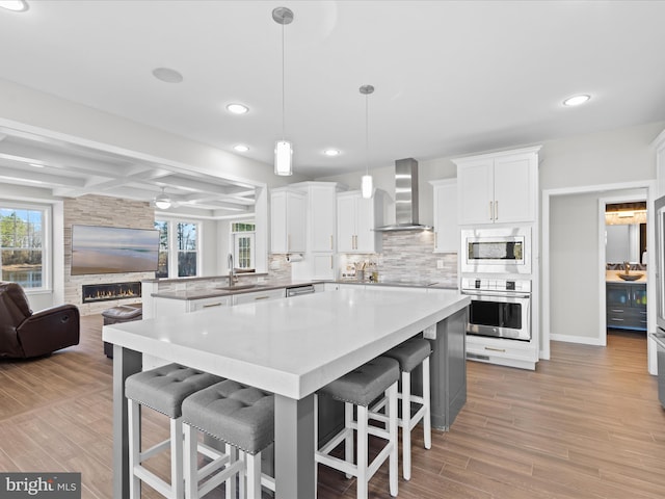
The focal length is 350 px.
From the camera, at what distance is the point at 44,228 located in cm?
703

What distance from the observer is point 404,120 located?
3.64 metres

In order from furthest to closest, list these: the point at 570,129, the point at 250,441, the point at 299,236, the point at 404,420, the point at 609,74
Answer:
1. the point at 299,236
2. the point at 570,129
3. the point at 609,74
4. the point at 404,420
5. the point at 250,441

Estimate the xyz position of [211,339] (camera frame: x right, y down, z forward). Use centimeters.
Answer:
(-49, 37, 143)

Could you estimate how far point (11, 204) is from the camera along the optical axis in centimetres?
659

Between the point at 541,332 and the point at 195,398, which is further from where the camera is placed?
the point at 541,332

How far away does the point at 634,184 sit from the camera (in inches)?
149

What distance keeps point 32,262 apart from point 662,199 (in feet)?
31.2

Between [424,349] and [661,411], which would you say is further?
[661,411]

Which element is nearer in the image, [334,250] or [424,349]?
[424,349]

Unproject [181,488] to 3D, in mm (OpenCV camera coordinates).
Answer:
(-625, 986, 1452)

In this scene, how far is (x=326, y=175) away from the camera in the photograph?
6.06 m

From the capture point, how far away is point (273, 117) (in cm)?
356

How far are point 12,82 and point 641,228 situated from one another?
8244 millimetres

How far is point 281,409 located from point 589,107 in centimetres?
390

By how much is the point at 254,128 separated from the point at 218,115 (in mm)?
440

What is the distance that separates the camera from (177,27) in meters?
2.14

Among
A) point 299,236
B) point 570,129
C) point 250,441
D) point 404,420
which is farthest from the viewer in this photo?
point 299,236

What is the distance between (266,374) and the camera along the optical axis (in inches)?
42.6

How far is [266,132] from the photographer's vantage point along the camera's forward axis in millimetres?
3965

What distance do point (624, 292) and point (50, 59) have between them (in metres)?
7.46

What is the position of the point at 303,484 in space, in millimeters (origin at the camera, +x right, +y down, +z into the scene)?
(-91, 749, 1117)

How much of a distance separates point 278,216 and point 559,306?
4225mm
